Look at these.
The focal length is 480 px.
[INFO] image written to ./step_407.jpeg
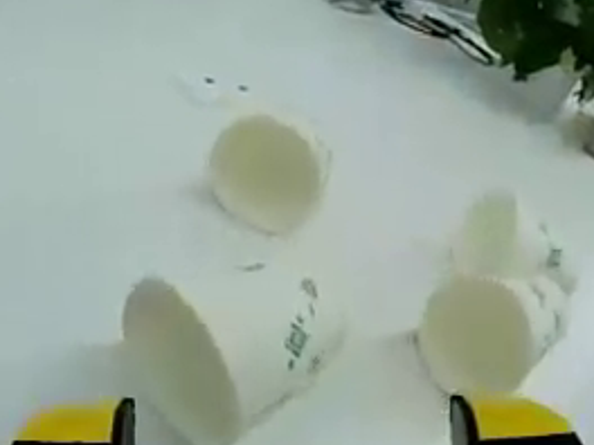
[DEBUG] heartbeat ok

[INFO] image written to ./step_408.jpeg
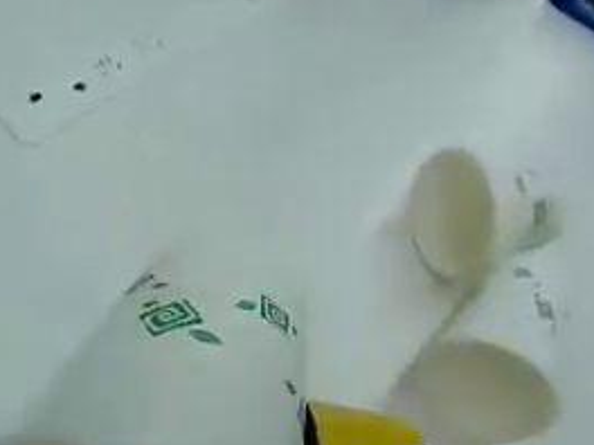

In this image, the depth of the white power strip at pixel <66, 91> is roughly 31.1 cm.
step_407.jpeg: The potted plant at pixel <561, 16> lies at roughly 58.5 cm from the camera.
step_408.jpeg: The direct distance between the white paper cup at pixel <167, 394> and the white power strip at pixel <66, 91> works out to 30.5 cm.
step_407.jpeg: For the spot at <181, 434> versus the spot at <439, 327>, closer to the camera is the spot at <181, 434>.
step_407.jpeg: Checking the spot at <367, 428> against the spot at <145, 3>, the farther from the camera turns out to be the spot at <145, 3>.
